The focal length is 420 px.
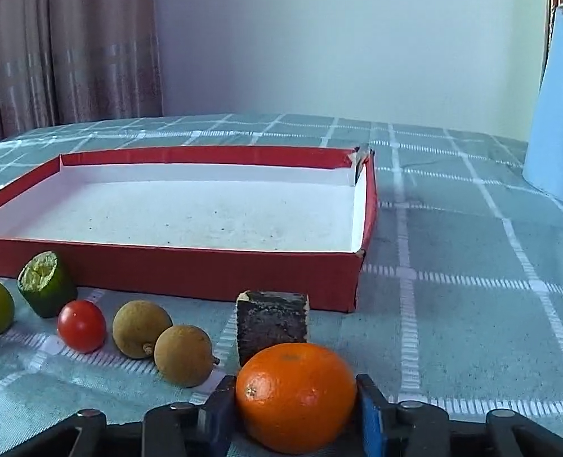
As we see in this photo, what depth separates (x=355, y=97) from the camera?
115.7 centimetres

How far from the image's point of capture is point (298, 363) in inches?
4.65

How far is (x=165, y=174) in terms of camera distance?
400 mm

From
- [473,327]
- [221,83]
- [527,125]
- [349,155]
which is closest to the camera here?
[473,327]

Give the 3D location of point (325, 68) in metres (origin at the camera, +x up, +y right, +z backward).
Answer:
(0.470, 0.122, -1.163)

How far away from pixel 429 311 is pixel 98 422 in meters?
0.182

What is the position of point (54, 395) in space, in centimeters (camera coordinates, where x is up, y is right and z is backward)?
(-7.1, -10.3, -15.8)

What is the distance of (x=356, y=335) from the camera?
0.657 ft

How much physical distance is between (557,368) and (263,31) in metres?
1.246

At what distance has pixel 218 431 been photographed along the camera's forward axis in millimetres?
93

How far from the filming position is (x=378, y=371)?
17.7 centimetres

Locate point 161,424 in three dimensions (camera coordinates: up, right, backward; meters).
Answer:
(-0.041, -0.026, -0.081)

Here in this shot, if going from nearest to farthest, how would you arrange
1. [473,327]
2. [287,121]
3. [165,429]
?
[165,429], [473,327], [287,121]

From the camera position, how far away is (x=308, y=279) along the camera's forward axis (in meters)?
0.209

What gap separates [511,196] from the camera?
15.15 inches

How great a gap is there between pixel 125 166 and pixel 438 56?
0.915 m

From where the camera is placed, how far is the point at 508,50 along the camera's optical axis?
900 mm

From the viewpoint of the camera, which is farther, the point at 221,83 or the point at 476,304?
the point at 221,83

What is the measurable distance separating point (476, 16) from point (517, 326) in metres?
1.005

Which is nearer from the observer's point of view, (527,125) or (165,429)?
(165,429)

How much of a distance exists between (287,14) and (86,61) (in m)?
0.609

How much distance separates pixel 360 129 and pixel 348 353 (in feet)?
1.619

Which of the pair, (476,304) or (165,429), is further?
(476,304)
